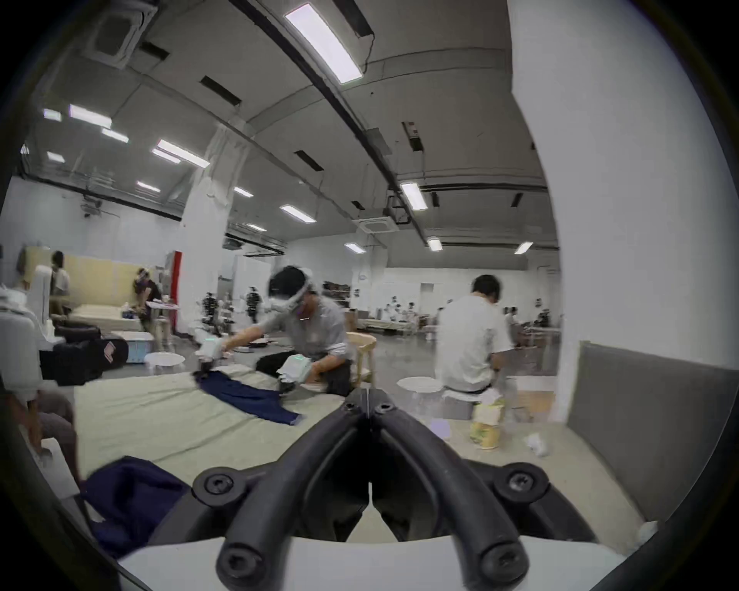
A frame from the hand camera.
Along the camera's depth axis, how much farther is the spot at pixel (325, 252) than the spot at pixel (210, 261)?
6.49 m
Along the camera's depth axis, how much farther is the spot at pixel (558, 306) than the spot at pixel (434, 156)?
1.29 m
Along the camera's depth axis, how much farther is the spot at pixel (207, 176) than the spot at pixel (246, 431)?
2.85 m
What's the distance from my viewpoint to the spot at pixel (365, 205)?
8.57 m
The spot at pixel (365, 205) to the spot at pixel (210, 261), how far?
6.49 m
In three-dimensional space, how far apart are the spot at pixel (207, 176) and the spot at pixel (246, 431)?
5.21 m
